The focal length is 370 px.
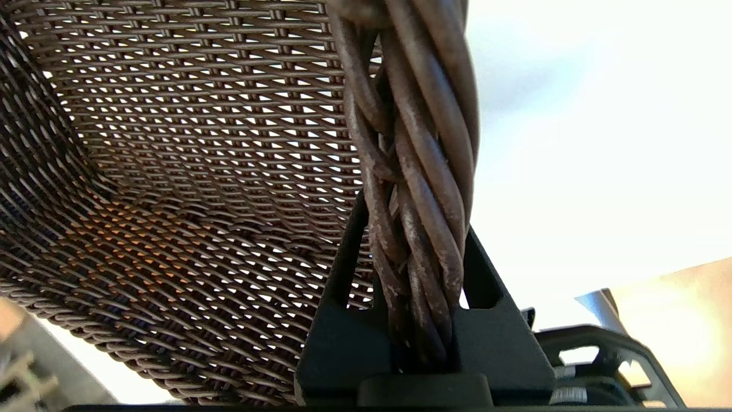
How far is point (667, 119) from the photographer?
9.52 inches

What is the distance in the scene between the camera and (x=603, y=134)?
259mm

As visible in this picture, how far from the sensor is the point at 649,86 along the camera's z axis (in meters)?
0.238
